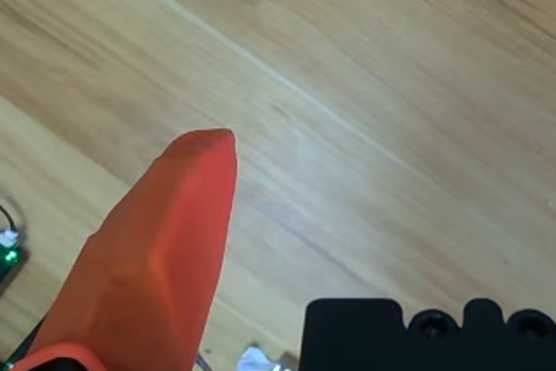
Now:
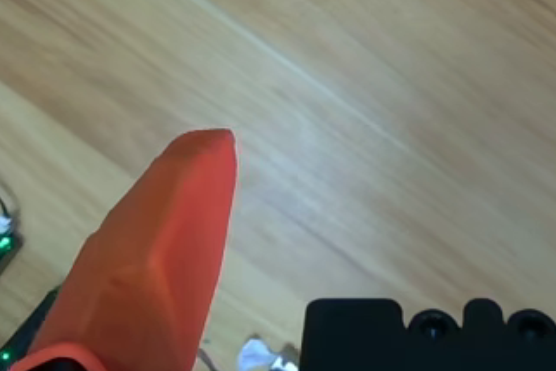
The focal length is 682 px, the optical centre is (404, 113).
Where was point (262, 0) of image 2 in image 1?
[258, 20]
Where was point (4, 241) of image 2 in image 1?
[11, 255]
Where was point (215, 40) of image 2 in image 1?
[214, 59]
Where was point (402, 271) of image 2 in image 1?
[397, 279]
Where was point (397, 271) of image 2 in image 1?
[392, 279]
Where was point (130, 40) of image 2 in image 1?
[133, 60]
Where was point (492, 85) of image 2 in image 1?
[480, 98]
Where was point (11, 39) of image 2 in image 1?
[19, 60]
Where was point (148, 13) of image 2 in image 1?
[149, 33]
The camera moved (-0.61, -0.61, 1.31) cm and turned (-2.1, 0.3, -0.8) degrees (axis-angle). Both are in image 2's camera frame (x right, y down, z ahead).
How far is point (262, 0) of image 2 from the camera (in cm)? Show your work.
Match in image 1: (258, 20)
Lens distortion: small
Without the rotation = (258, 20) rotated by (2.1, -0.3, 0.8) degrees = (255, -8)
Parallax in y = -8 - 0 = -8 px, too small to triangulate
Depth by eye: about 33.3 cm
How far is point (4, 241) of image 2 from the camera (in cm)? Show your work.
Match in image 1: (11, 255)
Lens distortion: too large to triangulate
Depth by eye: about 32.6 cm
